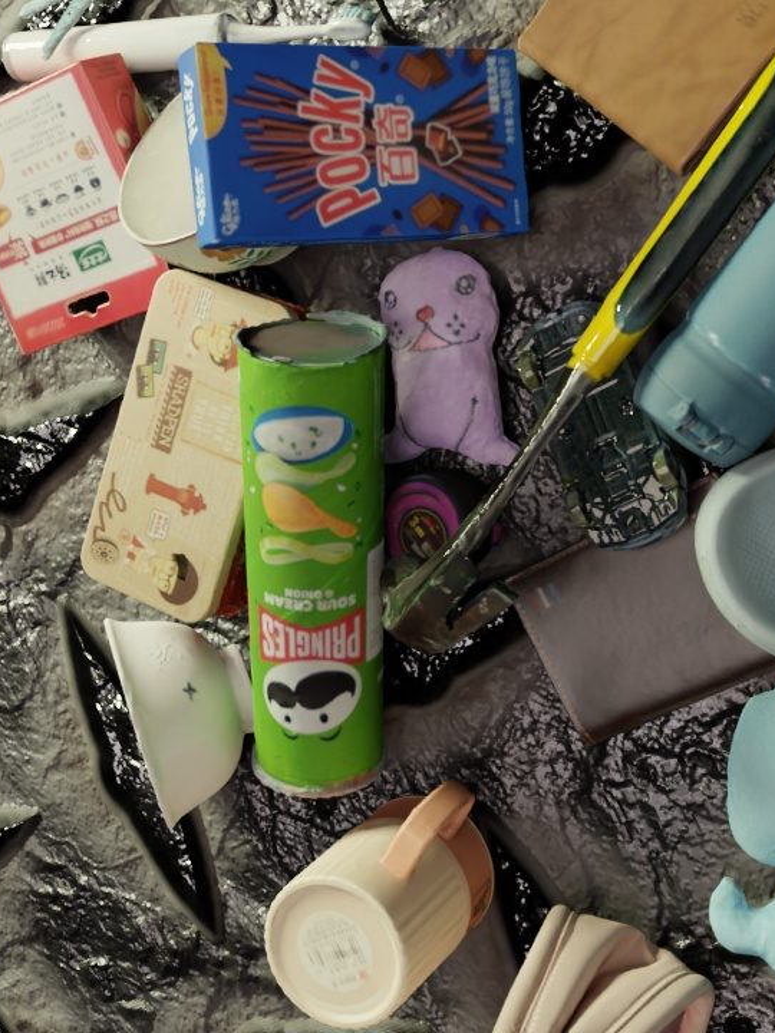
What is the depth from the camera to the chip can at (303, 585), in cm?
64.4
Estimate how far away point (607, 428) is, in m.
0.603
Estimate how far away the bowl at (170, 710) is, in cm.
71.7
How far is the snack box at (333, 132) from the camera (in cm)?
59.6
